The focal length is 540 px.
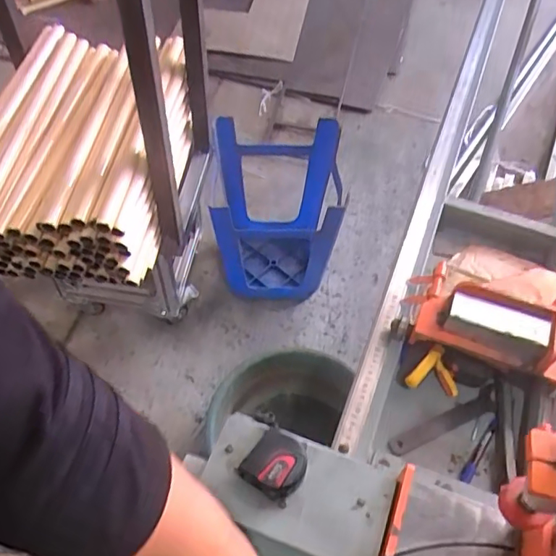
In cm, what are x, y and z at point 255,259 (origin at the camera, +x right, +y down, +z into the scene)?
(-6.6, -5.6, 163.0)

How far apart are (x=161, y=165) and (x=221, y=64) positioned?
1110mm

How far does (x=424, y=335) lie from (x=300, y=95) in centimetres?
139.8

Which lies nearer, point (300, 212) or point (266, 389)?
point (266, 389)

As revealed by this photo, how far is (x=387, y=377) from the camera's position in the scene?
757 millimetres

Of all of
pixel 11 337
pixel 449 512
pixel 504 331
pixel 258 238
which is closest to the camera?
pixel 11 337

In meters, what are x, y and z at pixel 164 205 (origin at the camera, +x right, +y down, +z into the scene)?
(-0.230, -0.148, 1.100)

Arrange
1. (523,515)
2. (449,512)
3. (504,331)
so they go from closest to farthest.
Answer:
(523,515), (449,512), (504,331)

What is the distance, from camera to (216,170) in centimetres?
145.4

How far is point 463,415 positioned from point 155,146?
2.274 ft

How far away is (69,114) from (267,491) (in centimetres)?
97.3

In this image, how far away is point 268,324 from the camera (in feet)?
4.970

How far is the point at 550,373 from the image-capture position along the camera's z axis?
70.1 cm

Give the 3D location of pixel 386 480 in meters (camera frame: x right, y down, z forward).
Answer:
(0.120, 0.224, 0.601)

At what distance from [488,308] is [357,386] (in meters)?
0.205

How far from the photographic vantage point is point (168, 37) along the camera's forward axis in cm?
118.0

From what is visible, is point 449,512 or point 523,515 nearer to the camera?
point 523,515

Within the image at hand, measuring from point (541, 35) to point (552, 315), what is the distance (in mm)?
2273

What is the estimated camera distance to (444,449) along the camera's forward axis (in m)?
0.765

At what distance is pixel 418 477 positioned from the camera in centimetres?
65.4

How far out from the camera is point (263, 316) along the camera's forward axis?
5.012 feet

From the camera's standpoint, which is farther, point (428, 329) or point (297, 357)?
point (297, 357)

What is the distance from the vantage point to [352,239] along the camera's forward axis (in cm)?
168.4
